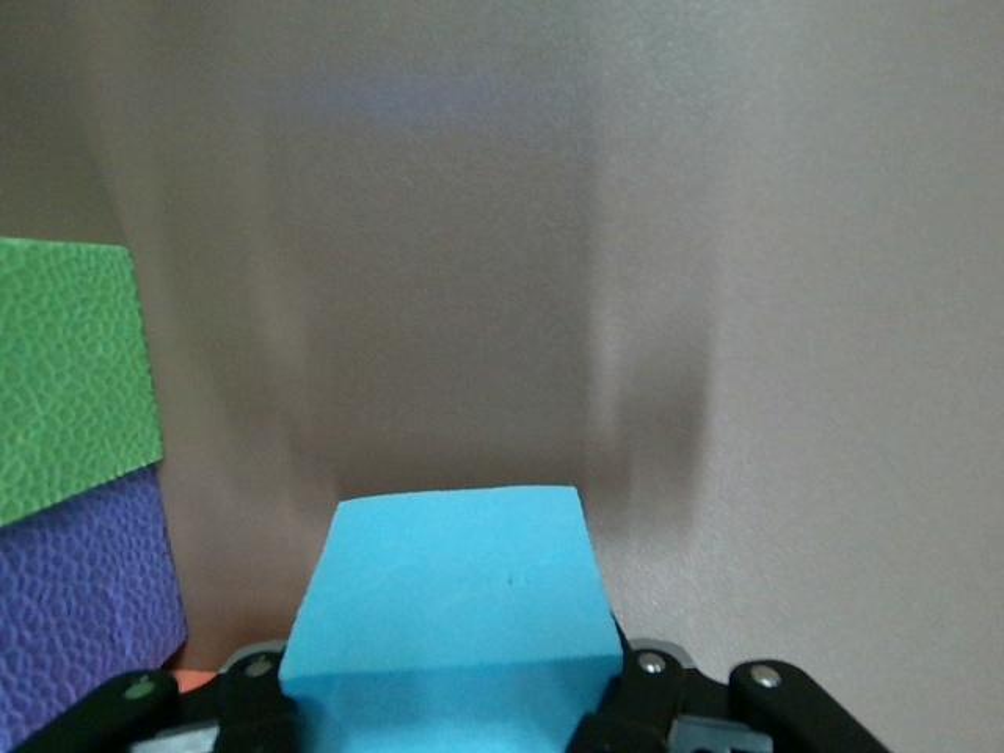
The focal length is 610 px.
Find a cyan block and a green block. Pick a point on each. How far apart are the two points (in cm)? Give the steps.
Cyan block: at (455, 628), depth ≈ 11.0 cm
Green block: at (79, 408), depth ≈ 14.9 cm
Gap in the image plane ≈ 10.4 cm
Depth gap = 14.9 − 11.0 = 3.9 cm
Total distance = √(gap in the image plane² + depth gap²) = √(10.4² + 3.9²) = 11.1 cm
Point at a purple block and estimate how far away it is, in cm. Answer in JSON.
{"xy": [88, 587], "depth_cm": 15.3}
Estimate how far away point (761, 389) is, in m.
0.16
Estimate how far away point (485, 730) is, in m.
0.10
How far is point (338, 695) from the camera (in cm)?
10.2
